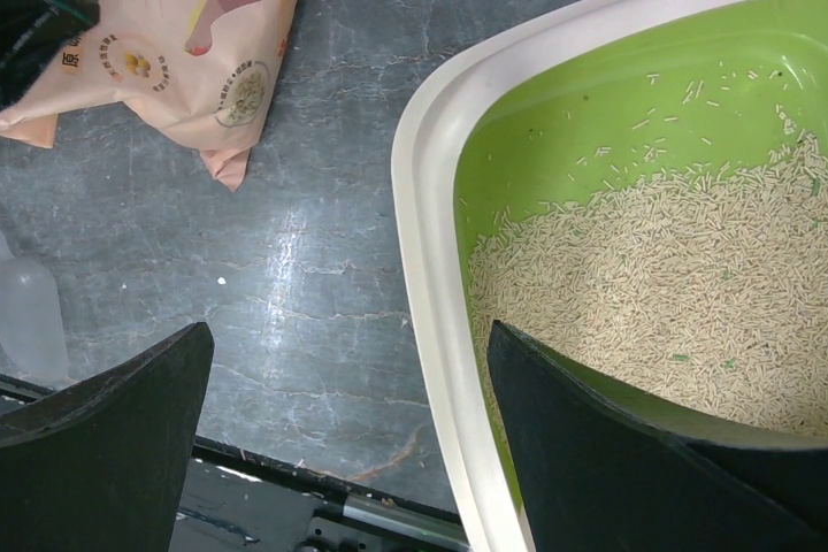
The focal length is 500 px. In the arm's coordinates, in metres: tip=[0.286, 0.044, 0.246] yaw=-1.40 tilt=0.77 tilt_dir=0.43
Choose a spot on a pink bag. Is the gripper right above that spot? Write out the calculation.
Pink bag: at (178, 58)
Where the gripper would land: (411, 271)
Offset right in the image: about -0.137 m
Offset up in the image: about 0.126 m
Image right, in the arm's axes = (cos(yaw), sin(yaw)) = (cos(-1.40), sin(-1.40)) = (0.170, -0.985)
Image up, in the arm's axes = (-sin(yaw), cos(yaw)) = (0.985, 0.170)
Move = offset right * image right + offset up * image up = -0.137 * (0.170, -0.985) + 0.126 * (0.985, 0.170) = (0.101, 0.156) m
Target = tip + move = (0.286, 0.044) + (0.101, 0.156) = (0.387, 0.200) m
Length of the move = sqrt(0.101^2 + 0.156^2) = 0.186 m
Lined up (within 0.02 m)? 0.186 >= 0.02, so no
